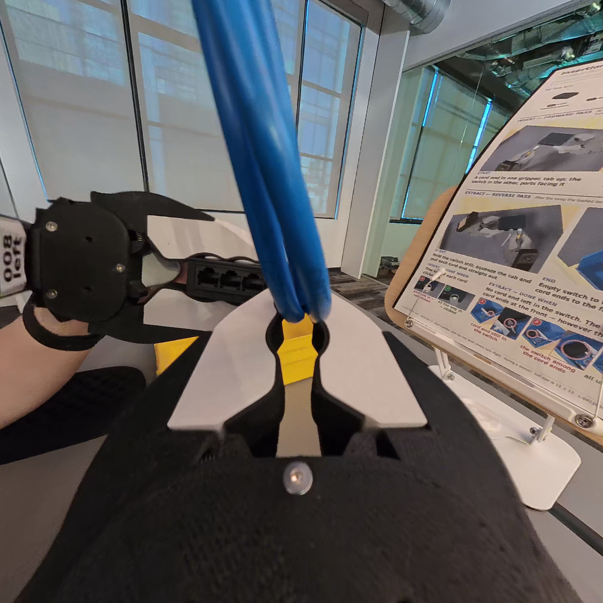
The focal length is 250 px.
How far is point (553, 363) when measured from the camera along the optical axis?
261 millimetres

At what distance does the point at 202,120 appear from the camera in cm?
238.0

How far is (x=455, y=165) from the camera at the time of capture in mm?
4463

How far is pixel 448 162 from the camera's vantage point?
436.0 cm

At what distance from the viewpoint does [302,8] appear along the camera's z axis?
2454 millimetres

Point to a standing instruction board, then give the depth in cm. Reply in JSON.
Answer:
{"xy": [522, 244], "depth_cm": 30.5}

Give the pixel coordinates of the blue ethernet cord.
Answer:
(261,163)

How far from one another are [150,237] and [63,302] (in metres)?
0.066

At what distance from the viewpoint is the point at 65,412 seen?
12.54 inches

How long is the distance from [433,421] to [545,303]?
317mm

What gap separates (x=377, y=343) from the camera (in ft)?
0.294

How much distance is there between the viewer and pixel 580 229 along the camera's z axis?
26.9 centimetres

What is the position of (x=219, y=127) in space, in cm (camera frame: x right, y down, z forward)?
(-80.5, -170.1, 247.1)

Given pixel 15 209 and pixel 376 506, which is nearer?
pixel 376 506

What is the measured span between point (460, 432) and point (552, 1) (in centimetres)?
328.3

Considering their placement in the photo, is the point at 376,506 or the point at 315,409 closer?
the point at 376,506

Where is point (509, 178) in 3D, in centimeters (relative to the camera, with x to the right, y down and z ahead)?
(27.3, -16.2, 33.2)

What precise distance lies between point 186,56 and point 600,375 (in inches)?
123.93

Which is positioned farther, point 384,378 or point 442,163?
point 442,163
